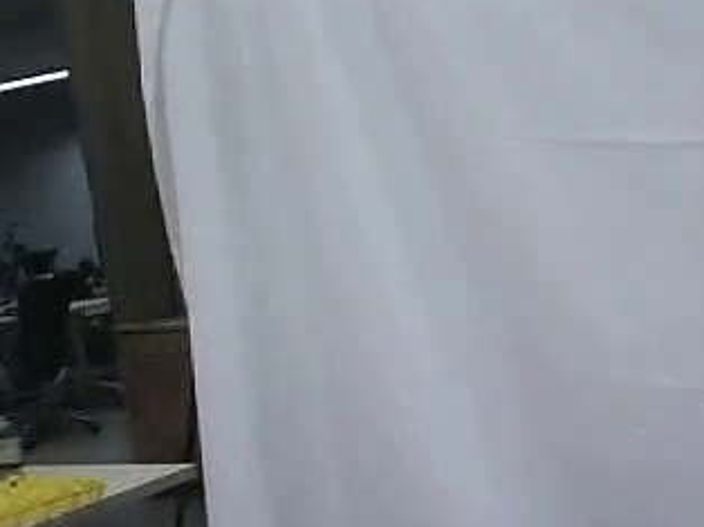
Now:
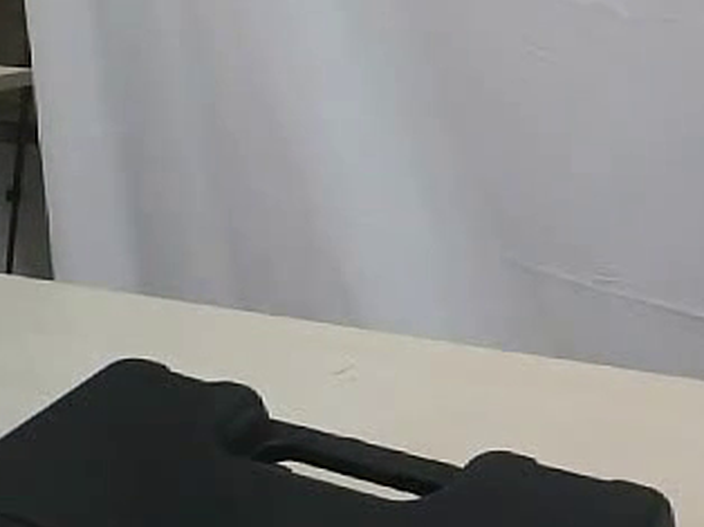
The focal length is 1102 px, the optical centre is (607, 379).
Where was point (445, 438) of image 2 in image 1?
out of view
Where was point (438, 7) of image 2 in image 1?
[553, 406]
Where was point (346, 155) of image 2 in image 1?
out of view
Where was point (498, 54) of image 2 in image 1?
[609, 440]
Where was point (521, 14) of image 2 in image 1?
[626, 404]
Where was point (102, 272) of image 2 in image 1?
out of view
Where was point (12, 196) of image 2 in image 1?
out of view
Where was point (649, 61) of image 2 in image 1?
out of view
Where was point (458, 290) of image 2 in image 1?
out of view
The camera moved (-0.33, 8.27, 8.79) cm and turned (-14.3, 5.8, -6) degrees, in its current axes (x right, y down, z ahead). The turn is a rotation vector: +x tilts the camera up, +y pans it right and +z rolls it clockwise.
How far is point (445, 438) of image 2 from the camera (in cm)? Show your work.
Same point in image 1: out of view, so can't triangulate
Depth by eye ≈ 64.9 cm
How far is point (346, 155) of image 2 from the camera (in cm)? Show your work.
Same point in image 1: out of view, so can't triangulate
Depth by eye ≈ 118.6 cm
